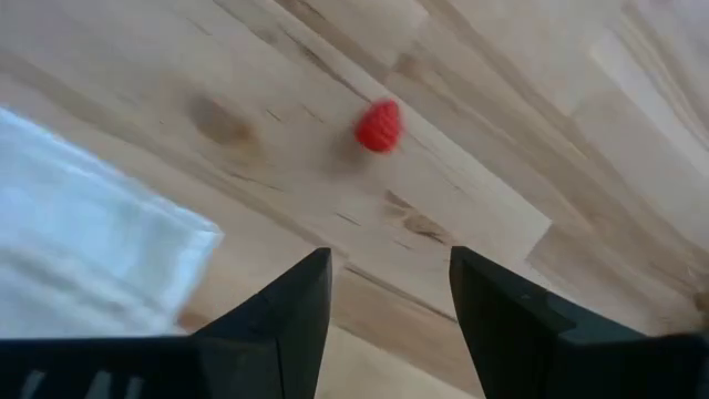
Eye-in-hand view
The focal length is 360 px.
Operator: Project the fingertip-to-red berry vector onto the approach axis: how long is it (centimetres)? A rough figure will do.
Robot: 8 cm.
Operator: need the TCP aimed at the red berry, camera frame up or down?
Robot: Up.
